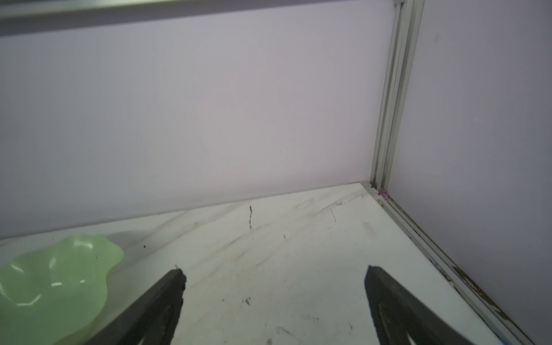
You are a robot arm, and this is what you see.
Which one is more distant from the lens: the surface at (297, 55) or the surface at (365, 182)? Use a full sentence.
Measured from the camera, the farther of the surface at (297, 55) and the surface at (365, 182) is the surface at (365, 182).
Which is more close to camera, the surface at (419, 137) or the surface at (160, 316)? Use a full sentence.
Out of the surface at (419, 137) and the surface at (160, 316), closest to the camera is the surface at (160, 316).
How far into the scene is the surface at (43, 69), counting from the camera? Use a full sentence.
From where the picture was taken, the surface at (43, 69) is about 342 millimetres away.
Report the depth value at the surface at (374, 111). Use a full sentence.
Seen from the camera, the surface at (374, 111) lies at a depth of 447 millimetres.
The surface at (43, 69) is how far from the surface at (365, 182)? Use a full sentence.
Taking depth into account, the surface at (365, 182) and the surface at (43, 69) are 702 millimetres apart.
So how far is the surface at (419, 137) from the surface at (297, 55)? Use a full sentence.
Measured point to point, the surface at (419, 137) and the surface at (297, 55) are 283 millimetres apart.
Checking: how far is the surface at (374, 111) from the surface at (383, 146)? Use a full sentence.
The real-world distance between the surface at (374, 111) and the surface at (383, 146) is approximately 81 millimetres.
